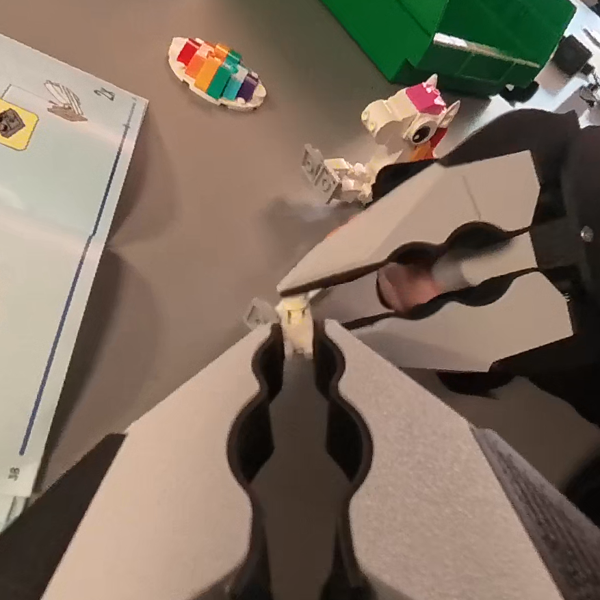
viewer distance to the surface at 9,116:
24.0 centimetres.
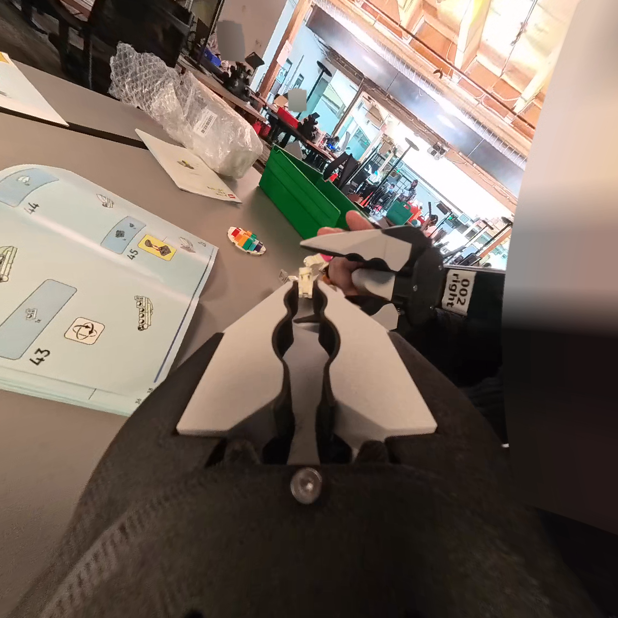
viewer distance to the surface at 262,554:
4.2 centimetres.
